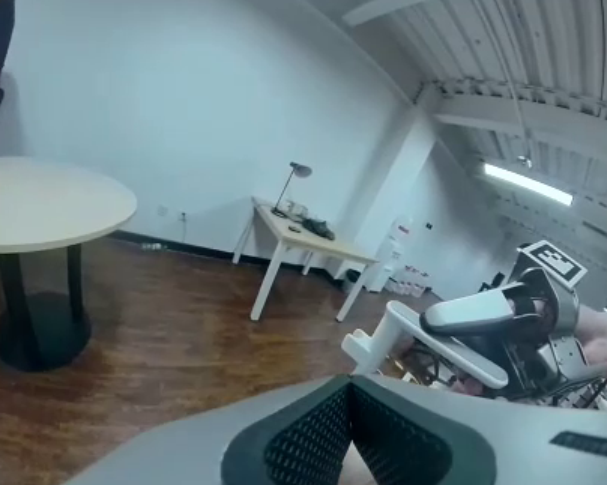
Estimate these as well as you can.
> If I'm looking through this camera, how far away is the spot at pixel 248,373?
It's about 4.2ft away.
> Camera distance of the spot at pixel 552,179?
I'd estimate 7.4ft.
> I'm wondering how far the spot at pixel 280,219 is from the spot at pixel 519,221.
approx 19.7ft
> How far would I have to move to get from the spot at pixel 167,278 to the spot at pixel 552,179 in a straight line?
Approximately 17.1ft.
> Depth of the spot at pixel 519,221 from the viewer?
Roughly 13.6ft.
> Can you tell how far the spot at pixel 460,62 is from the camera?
I'd say 5.8ft.
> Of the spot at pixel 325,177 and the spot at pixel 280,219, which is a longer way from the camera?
The spot at pixel 325,177 is further.
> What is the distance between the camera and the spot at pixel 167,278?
Around 5.8ft.
